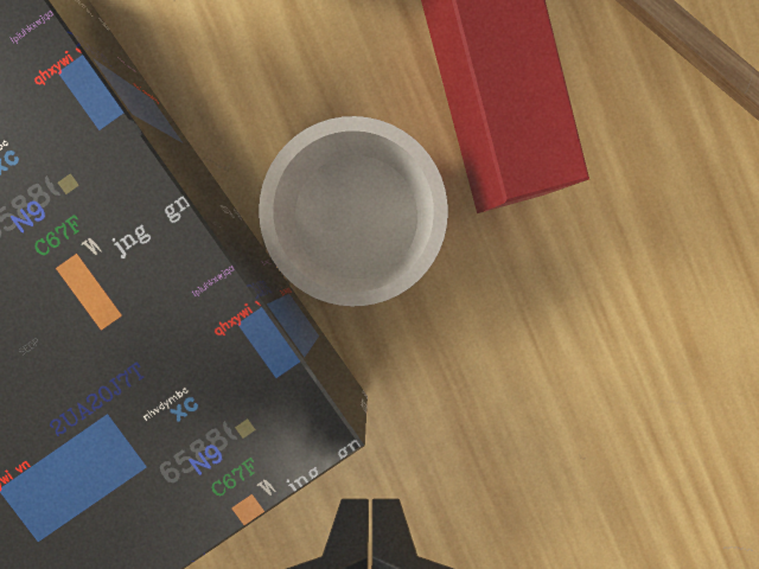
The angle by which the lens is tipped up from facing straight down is 3°.
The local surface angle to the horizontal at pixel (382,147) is 83°.
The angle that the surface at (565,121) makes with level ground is 0°.
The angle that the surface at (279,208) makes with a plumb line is 6°.
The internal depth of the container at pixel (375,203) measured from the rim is 0.9 in.
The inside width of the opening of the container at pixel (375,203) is 1.9 in.
